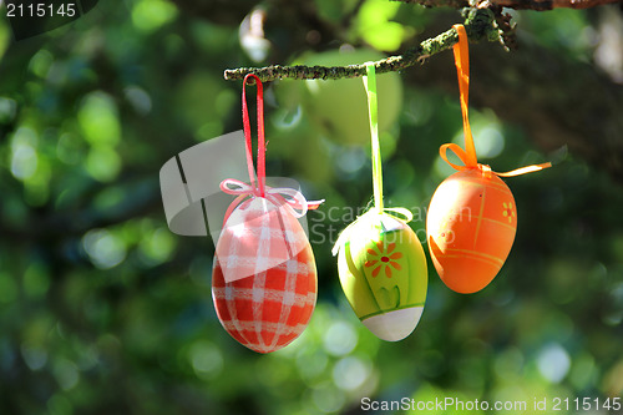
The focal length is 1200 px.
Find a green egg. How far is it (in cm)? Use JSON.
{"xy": [384, 274], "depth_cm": 48.9}
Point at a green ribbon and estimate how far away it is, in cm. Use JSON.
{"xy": [376, 170], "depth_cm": 49.1}
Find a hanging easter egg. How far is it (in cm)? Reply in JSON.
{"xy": [262, 257], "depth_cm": 48.6}
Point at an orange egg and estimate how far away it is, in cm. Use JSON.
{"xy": [470, 228], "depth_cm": 49.7}
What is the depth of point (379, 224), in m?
0.492
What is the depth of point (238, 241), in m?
0.491
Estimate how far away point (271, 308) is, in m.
0.485
